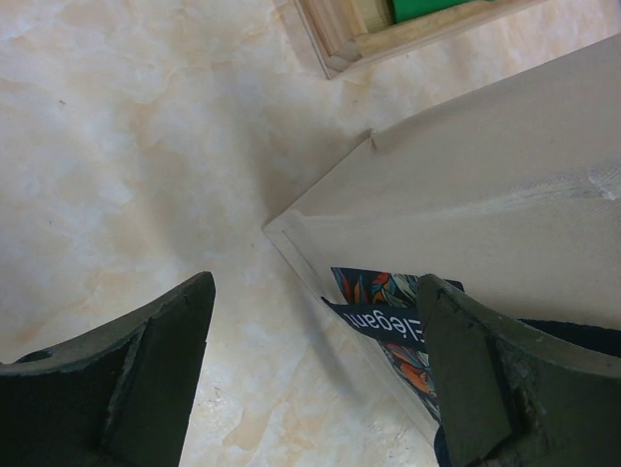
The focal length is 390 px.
Q: how far away is the surface at [89, 182] from the camera in this shot
(1) 14 cm
(2) 26 cm
(3) 5 cm
(4) 8 cm
A: (2)
Q: Estimate the distance from the camera to the surface at [29, 416].
(1) 16 cm
(2) 11 cm
(3) 8 cm
(4) 6 cm
A: (4)
Q: What's the camera depth reading for the surface at [151, 379]?
(1) 9 cm
(2) 32 cm
(3) 17 cm
A: (1)
Q: I need to know which of the surface at [378, 68] and the surface at [259, 409] is farther from the camera.
(1) the surface at [378, 68]
(2) the surface at [259, 409]
A: (1)
Q: How far into the scene is the surface at [228, 203], counting from the camera?
(1) 58 cm
(2) 8 cm
(3) 30 cm
(4) 16 cm
A: (3)
